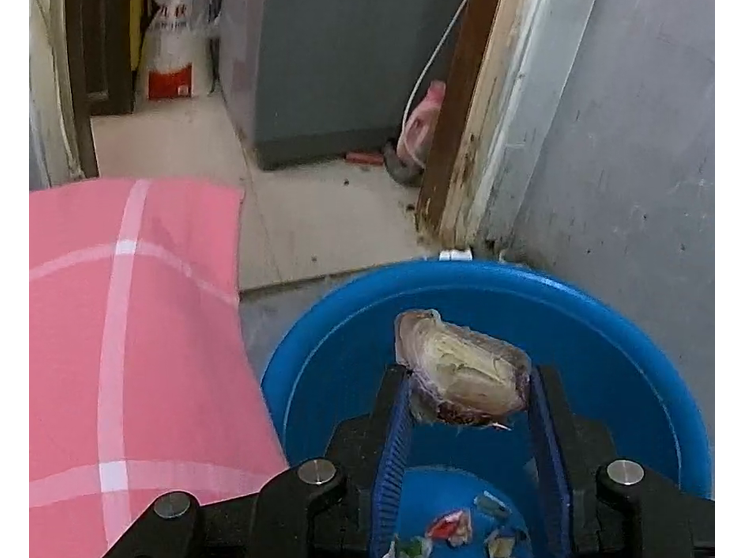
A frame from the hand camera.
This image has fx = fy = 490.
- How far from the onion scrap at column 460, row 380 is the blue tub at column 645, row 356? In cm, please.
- ~25.0 centimeters
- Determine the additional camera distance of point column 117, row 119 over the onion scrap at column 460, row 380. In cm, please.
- Estimated 116.5 centimeters.
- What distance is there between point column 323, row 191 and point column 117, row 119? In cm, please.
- 73.9 centimeters
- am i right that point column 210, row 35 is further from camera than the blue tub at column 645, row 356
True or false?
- true
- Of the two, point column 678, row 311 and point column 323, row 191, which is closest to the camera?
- That's point column 678, row 311.
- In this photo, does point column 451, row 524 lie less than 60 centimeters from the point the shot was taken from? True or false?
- true
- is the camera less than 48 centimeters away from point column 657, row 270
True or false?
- false
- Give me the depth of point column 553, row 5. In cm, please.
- 65.8 centimeters, roughly.
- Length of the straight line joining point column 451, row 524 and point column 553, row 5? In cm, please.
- My estimate is 75.6 centimeters.
